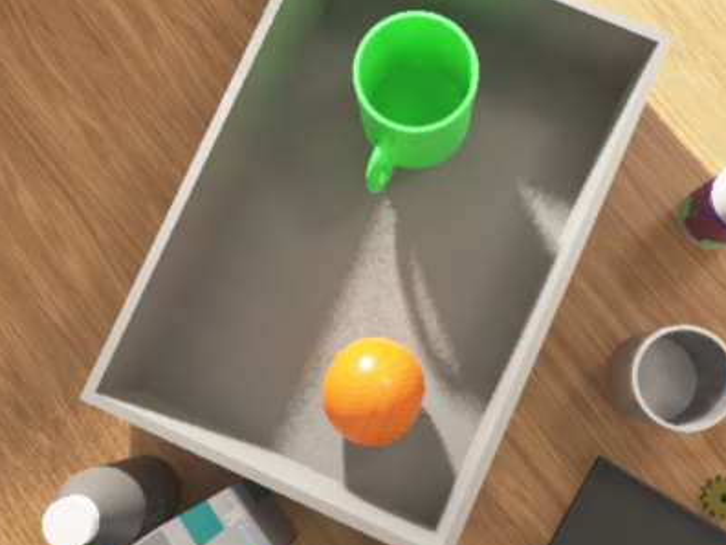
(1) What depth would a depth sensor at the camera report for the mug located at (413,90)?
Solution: 0.775 meters.
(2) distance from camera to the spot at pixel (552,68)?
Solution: 0.775 meters.
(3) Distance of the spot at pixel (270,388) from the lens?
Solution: 0.759 meters.
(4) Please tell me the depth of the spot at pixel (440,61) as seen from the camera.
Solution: 0.747 meters.
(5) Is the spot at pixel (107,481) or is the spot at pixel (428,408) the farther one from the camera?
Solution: The spot at pixel (428,408).
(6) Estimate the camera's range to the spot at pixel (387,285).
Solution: 0.763 meters.
